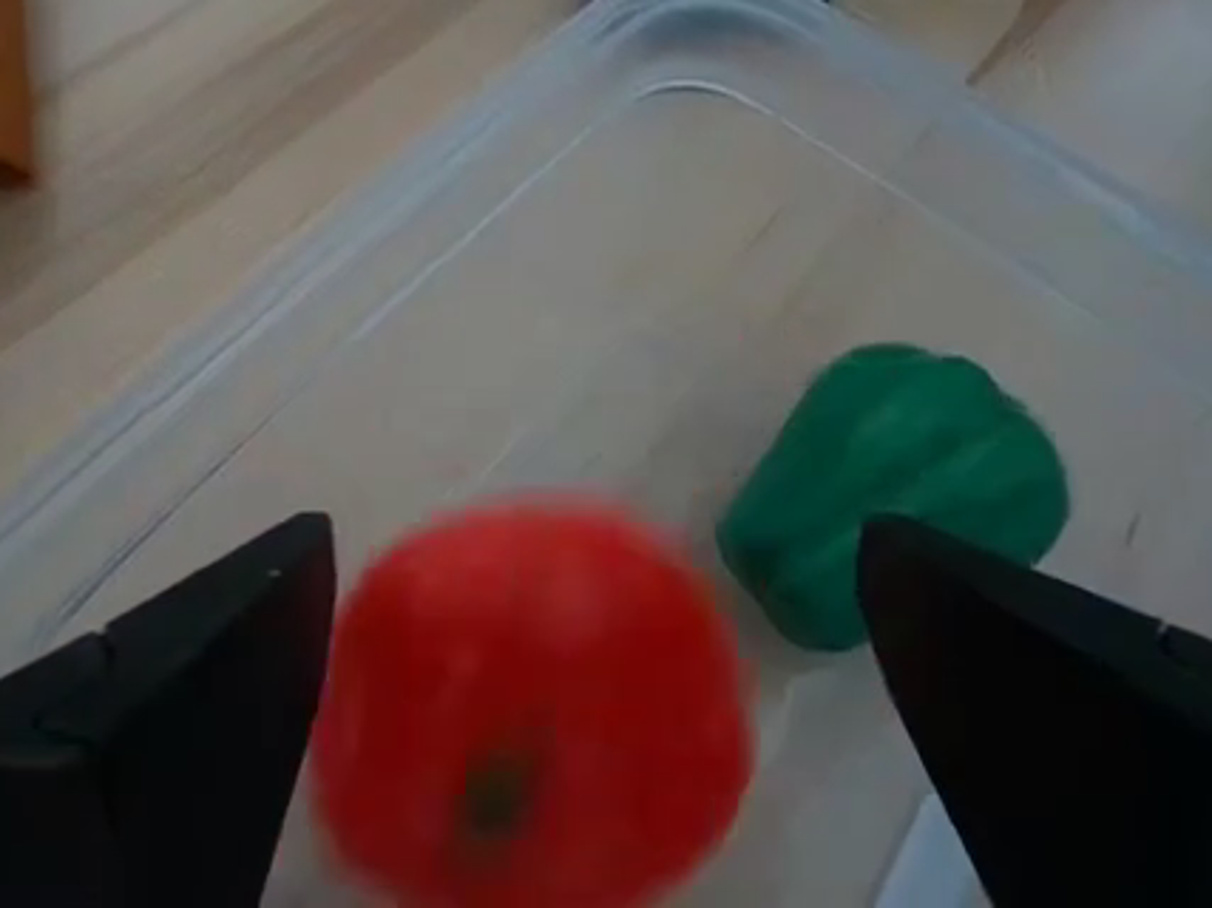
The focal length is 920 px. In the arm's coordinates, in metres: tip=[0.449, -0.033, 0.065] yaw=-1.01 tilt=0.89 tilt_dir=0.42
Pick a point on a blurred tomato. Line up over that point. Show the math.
Blurred tomato: at (526, 696)
Where the gripper would land: (587, 587)
Offset right in the picture ≈ -0.008 m
Offset up in the picture ≈ -0.014 m
Picture right, in the arm's axes = (cos(yaw), sin(yaw)) = (cos(-1.01), sin(-1.01)) = (0.532, -0.847)
Picture up, in the arm's axes = (-sin(yaw), cos(yaw)) = (0.847, 0.532)
Move = offset right × picture right + offset up × picture up = -0.008 × (0.532, -0.847) + (-0.014) × (0.847, 0.532) = (-0.016, -0.001) m
Target = tip + move = (0.449, -0.033) + (-0.016, -0.001) = (0.433, -0.034) m
Length of the move = √((-0.016)² + (-0.001)²) = 0.016 m
Lined up to begin with (within 0.02 m)? 0.016 < 0.02, so yes
